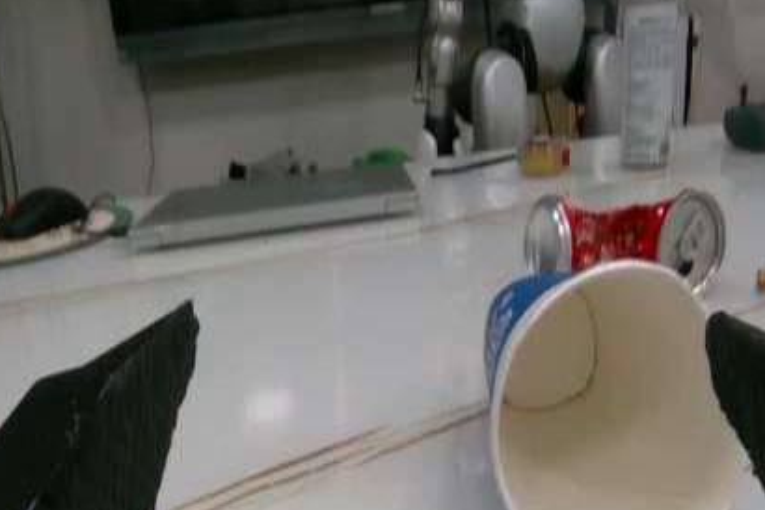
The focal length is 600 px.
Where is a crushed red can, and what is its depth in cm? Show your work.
Location: (676, 231)
Edge pixels: (528, 221), (724, 244)
Size in the image = sqrt((724 - 528)^2 + (244 - 221)^2) = 197 px
Actual size: about 13.2 cm
Distance from the camera = focal length * actual size / size in the image = 600 * 13.2 / 197 = 40.2 cm
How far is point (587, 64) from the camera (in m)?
1.050
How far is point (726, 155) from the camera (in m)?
0.719
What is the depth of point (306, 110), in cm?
241.9
